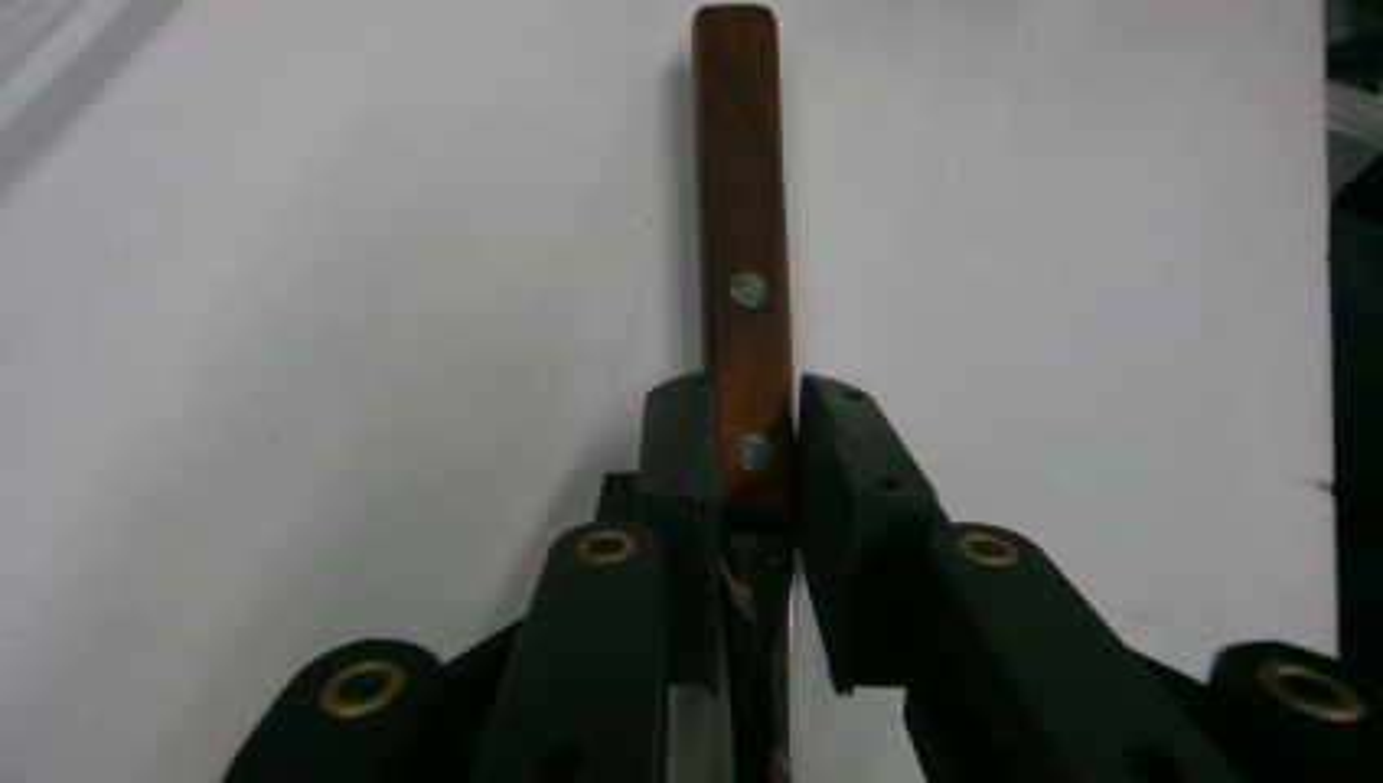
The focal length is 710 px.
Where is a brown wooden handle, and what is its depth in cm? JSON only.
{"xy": [745, 321], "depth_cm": 9.7}
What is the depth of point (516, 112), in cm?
13.7
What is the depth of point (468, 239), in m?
0.126
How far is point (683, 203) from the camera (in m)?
0.133
